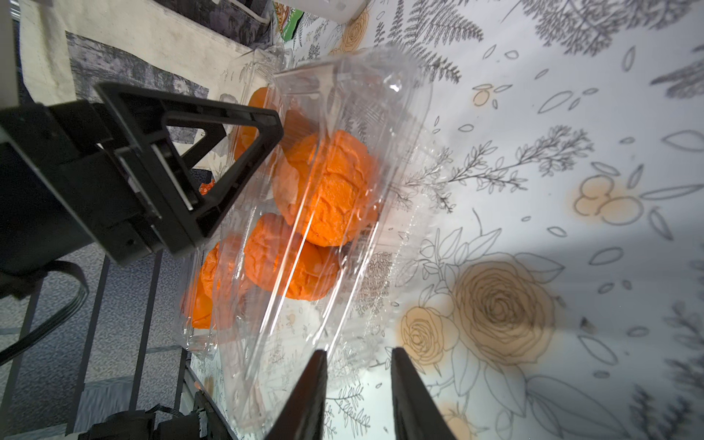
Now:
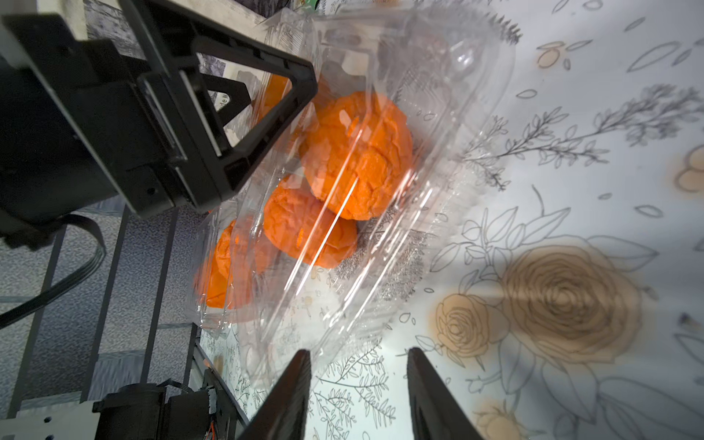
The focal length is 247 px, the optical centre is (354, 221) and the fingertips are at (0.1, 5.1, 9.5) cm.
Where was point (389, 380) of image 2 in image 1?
[364, 391]
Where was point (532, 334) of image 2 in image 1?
[476, 341]
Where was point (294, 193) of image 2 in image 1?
[270, 229]
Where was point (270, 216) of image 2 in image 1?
[250, 255]
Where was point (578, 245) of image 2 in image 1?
[508, 260]
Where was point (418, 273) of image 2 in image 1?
[386, 288]
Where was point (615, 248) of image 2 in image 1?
[534, 263]
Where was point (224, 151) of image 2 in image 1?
[195, 205]
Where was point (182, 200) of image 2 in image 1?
[160, 246]
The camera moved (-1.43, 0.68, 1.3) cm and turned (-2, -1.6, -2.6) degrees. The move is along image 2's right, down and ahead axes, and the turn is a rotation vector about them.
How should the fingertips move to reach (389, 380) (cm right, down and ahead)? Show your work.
In image 1: (364, 391)
Lens distortion: small
With the camera's turn undone = (364, 391) rotated by (2, 1.6, 2.6) degrees = (363, 379)
Shift in x = 363 − 389 = -26 px
Pixels from centre = 363 − 354 = 9 px
Depth = (focal length × move right − pixels from centre × move ahead) / shift = (247 × (-1.43) − 9 × 1.3) / (-26) = (-353.21 − 11.7) / (-26) = -364.91 / (-26) = 14.0 cm
Right of the camera ≈ 2.0 cm
Down from the camera ≈ 8.4 cm
Offset = (right, down, depth) − fingertips = (2.0, 8.4, 14.0) − (0.1, 5.1, 9.5) = (1.9, 3.3, 4.5) cm
Between the fingers? no
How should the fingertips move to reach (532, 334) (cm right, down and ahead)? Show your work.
In image 1: (476, 341)
Lens distortion: small
With the camera's turn undone = (476, 341) rotated by (2, 1.6, 2.6) degrees = (477, 338)
Shift in x = 477 − 532 = -55 px
Pixels from centre = 477 − 354 = 123 px
Depth = (focal length × move right − pixels from centre × move ahead) / shift = (247 × (-1.43) − 123 × 1.3) / (-55) = (-353.21 − 159.9) / (-55) = -513.11 / (-55) = 9.3 cm
Right of the camera ≈ 6.7 cm
Down from the camera ≈ 4.0 cm
Offset = (right, down, depth) − fingertips = (6.7, 4.0, 9.3) − (0.1, 5.1, 9.5) = (6.6, -1.1, -0.2) cm
Between the fingers? no
